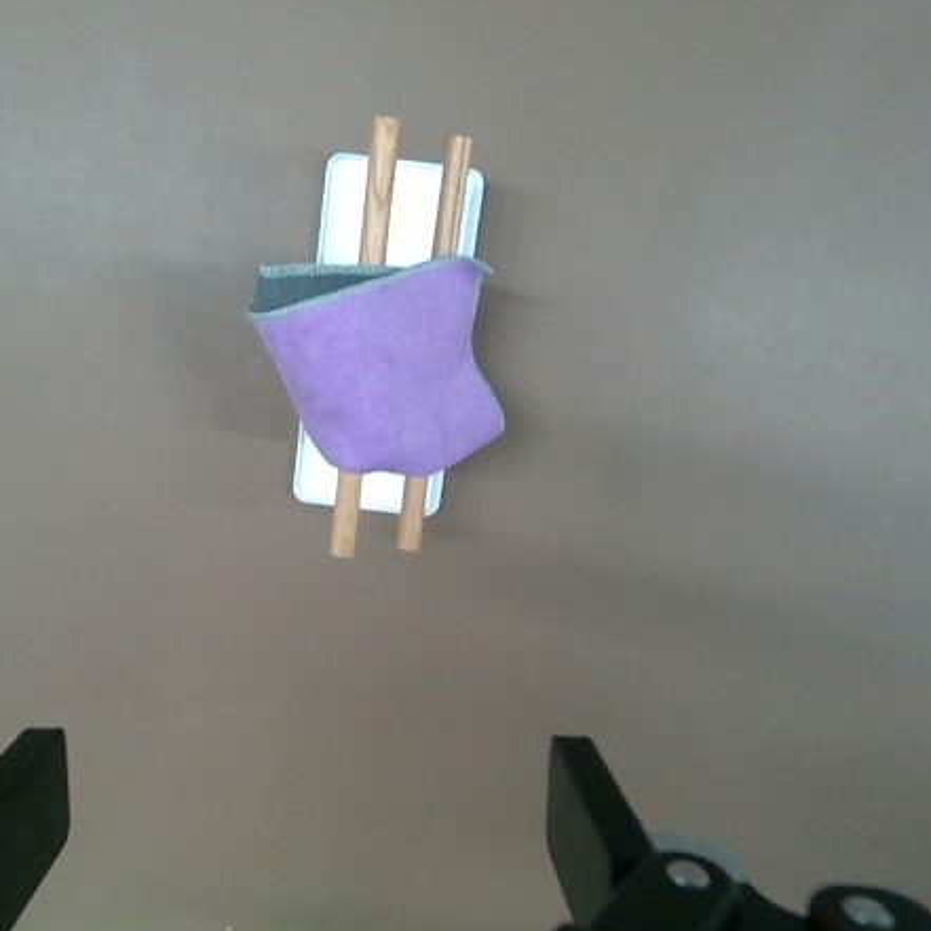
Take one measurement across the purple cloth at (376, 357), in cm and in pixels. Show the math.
Actual size: about 11.0 cm
Opposite edges: (372, 268), (381, 470)
Apparent size = sqrt((381 - 372)^2 + (470 - 268)^2) = 202 px
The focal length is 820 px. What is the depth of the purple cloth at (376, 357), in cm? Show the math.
Distance = focal length * actual size / apparent size = 820 * 11.0 / 202 = 44.7 cm
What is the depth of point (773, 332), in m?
0.574
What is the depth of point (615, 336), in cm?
57.6
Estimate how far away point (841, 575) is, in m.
0.609
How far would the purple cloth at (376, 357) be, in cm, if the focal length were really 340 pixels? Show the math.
Distance = focal length * actual size / apparent size = 340 * 11.0 / 202 = 18.5 cm
